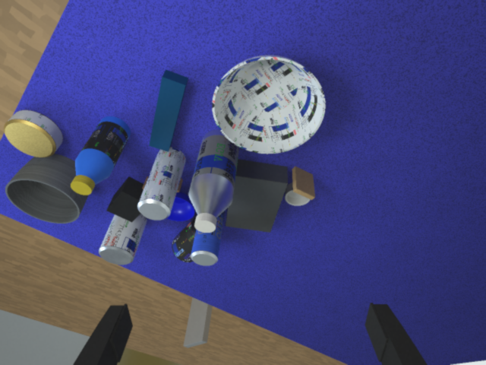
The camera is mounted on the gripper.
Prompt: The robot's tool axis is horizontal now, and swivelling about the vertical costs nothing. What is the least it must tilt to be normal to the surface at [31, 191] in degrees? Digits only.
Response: 5

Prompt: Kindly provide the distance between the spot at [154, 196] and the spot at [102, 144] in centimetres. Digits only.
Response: 11.4

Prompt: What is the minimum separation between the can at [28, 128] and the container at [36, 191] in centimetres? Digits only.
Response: 1.3

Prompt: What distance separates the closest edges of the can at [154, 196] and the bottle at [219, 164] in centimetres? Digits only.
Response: 4.0

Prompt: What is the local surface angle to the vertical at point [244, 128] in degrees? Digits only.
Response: 27

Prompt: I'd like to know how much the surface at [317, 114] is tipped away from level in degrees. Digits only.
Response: 70

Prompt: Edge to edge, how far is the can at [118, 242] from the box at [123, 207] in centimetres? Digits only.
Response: 0.7

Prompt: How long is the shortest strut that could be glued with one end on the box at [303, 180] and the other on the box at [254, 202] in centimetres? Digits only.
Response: 1.0

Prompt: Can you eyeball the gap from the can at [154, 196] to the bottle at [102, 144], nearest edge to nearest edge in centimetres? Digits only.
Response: 5.6

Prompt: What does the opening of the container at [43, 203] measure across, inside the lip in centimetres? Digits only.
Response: 12.8

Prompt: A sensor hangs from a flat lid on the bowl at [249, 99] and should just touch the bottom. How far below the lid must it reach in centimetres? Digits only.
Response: 6.3

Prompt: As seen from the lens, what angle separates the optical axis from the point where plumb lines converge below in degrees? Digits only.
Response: 47

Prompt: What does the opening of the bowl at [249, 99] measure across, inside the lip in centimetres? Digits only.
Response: 14.7

